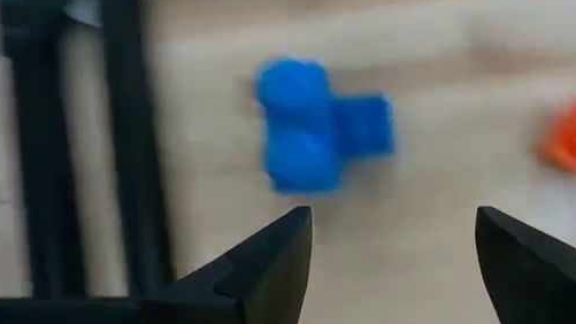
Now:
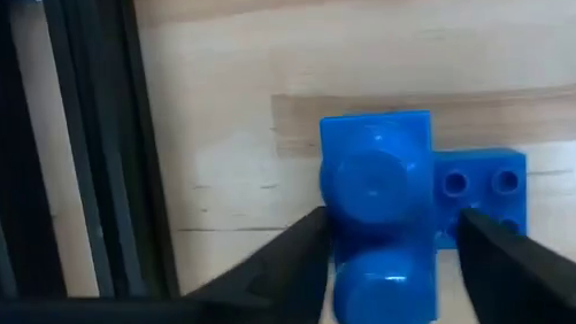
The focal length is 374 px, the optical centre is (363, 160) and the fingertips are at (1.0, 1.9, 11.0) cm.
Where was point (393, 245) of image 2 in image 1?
[304, 129]
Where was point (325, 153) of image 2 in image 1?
[261, 79]
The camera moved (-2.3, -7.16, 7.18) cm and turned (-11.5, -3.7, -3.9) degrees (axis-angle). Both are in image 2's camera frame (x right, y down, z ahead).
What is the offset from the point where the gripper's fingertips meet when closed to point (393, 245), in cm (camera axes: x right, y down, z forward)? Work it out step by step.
Match in image 1: (304, 129)
Lens distortion: small
Corrected for the turn = (304, 129) rotated by (11.5, 3.7, 3.9) degrees = (332, 48)
Parallax in y = 48 - 245 = -197 px
Pixels from centre = 48 - 160 = -112 px
Depth = (focal length * move down - pixels from centre * move ahead) / parallax = (374 * (-7.16) - (-112) * 7.18) / (-197) = (-2677.84 - (-804.16)) / (-197) = -1873.68 / (-197) = 9.5 cm
Right of the camera = (x - centre x) * depth / focal length = (393 - 363) * 9.5 / 374 = 0.8 cm
Down from the camera = (y - centre y) * depth / focal length = (245 - 160) * 9.5 / 374 = 2.2 cm
Offset = (right, down, depth) - fingertips = (0.8, 2.2, 9.5) - (1.0, 1.9, 11.0) = (-0.2, 0.3, -1.5) cm
Between the fingers? yes
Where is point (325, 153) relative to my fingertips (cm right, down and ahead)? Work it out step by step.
Match in image 1: (261, 79)
Lens distortion: small
Corrected for the turn = (261, 79) rotated by (11.5, 3.7, 3.9) degrees = (289, -9)
Parallax in y = -9 - 153 = -162 px
Pixels from centre = -9 - 160 = -169 px
Depth = (focal length * move down - pixels from centre * move ahead) / parallax = (374 * (-7.16) - (-169) * 7.18) / (-162) = (-2677.84 - (-1213.42)) / (-162) = -1464.42 / (-162) = 9.0 cm
Right of the camera = (x - centre x) * depth / focal length = (325 - 363) * 9.0 / 374 = -0.9 cm
Down from the camera = (y - centre y) * depth / focal length = (153 - 160) * 9.0 / 374 = -0.2 cm
Offset = (right, down, depth) - fingertips = (-0.9, -0.2, 9.0) - (1.0, 1.9, 11.0) = (-1.9, -2.1, -2.0) cm
Between the fingers? no
